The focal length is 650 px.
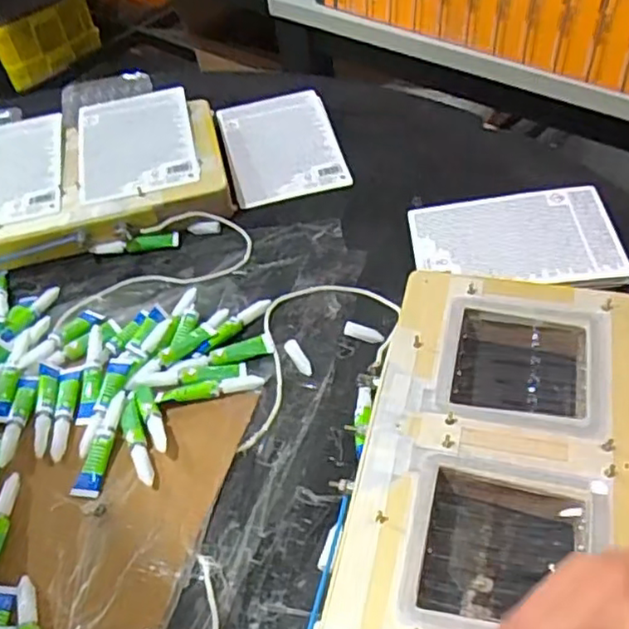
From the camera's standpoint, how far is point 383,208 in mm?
627

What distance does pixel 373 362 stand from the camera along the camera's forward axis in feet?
1.617

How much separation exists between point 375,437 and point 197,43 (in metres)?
1.551

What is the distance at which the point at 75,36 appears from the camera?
2363 mm

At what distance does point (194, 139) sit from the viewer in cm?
66.9

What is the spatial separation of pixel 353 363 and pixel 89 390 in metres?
0.205

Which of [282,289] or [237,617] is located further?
[282,289]

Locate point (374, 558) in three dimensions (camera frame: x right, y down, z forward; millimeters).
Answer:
(35, 140, 368)

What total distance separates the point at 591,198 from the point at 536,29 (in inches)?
9.90

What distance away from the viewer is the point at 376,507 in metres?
0.388

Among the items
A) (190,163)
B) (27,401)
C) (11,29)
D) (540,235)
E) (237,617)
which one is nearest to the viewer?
(237,617)

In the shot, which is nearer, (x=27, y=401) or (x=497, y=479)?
(x=497, y=479)

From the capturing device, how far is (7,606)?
393 millimetres

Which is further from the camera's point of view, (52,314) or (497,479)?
(52,314)

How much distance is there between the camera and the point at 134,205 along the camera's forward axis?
609 millimetres

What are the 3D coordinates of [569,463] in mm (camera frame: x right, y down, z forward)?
(156, 91, 396)

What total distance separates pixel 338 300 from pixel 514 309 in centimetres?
14.7

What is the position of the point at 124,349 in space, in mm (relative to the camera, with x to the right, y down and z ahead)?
(-152, 28, 518)

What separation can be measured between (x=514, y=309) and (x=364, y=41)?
566 mm

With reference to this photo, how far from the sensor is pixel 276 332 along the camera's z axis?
53.2cm

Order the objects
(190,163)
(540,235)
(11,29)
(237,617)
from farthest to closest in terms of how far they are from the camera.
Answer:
1. (11,29)
2. (190,163)
3. (540,235)
4. (237,617)

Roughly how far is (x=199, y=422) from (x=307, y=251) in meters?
0.195

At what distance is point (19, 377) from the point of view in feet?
1.655
